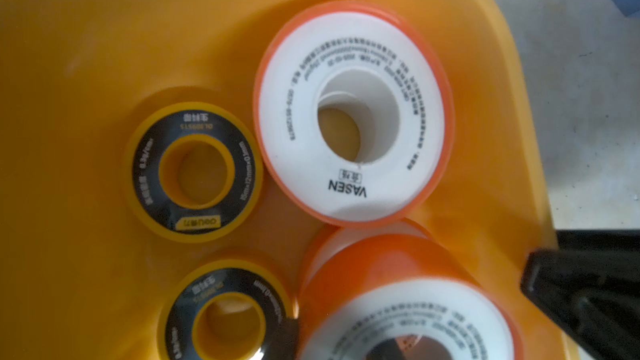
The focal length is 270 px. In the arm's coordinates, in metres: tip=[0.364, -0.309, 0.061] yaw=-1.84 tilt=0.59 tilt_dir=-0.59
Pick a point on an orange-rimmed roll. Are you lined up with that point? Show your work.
Orange-rimmed roll: at (393, 289)
Going straight down, the gripper lands at: (337, 330)
Error right in the image ≈ 0.008 m
Error up in the image ≈ 0.021 m
Image right, in the arm's axes = (cos(yaw), sin(yaw)) = (cos(-1.84), sin(-1.84)) = (-0.266, -0.964)
Image up, in the arm's axes = (-sin(yaw), cos(yaw)) = (0.964, -0.266)
Move = error right * image right + error up * image up = 0.008 * (-0.266, -0.964) + 0.021 * (0.964, -0.266) = (0.018, -0.013) m
Goal = tip + move = (0.364, -0.309) + (0.018, -0.013) = (0.382, -0.322) m
Length of the move = sqrt(0.018^2 + (-0.013)^2) = 0.022 m
Lined up (within 0.02 m)? 0.022 >= 0.02, so no
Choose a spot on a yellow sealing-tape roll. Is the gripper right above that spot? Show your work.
Yellow sealing-tape roll: at (190, 207)
Going straight down, the gripper lands at: (337, 330)
Error right in the image ≈ -0.057 m
Error up in the image ≈ 0.040 m
Image right, in the arm's axes = (cos(yaw), sin(yaw)) = (cos(-1.84), sin(-1.84)) = (-0.266, -0.964)
Image up, in the arm's axes = (-sin(yaw), cos(yaw)) = (0.964, -0.266)
Move = error right * image right + error up * image up = -0.057 * (-0.266, -0.964) + 0.040 * (0.964, -0.266) = (0.054, 0.044) m
Goal = tip + move = (0.364, -0.309) + (0.054, 0.044) = (0.418, -0.265) m
Length of the move = sqrt(0.054^2 + 0.044^2) = 0.070 m
Lined up (within 0.02 m)? 0.070 >= 0.02, so no
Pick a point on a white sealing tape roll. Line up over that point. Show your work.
White sealing tape roll: at (347, 60)
Going straight down, the gripper lands at: (337, 330)
Error right in the image ≈ 0.001 m
Error up in the image ≈ 0.086 m
Image right, in the arm's axes = (cos(yaw), sin(yaw)) = (cos(-1.84), sin(-1.84)) = (-0.266, -0.964)
Image up, in the arm's axes = (-sin(yaw), cos(yaw)) = (0.964, -0.266)
Move = error right * image right + error up * image up = 0.001 * (-0.266, -0.964) + 0.086 * (0.964, -0.266) = (0.083, -0.024) m
Goal = tip + move = (0.364, -0.309) + (0.083, -0.024) = (0.447, -0.333) m
Length of the move = sqrt(0.083^2 + (-0.024)^2) = 0.086 m
Already lined up (within 0.02 m)? 0.086 >= 0.02, so no
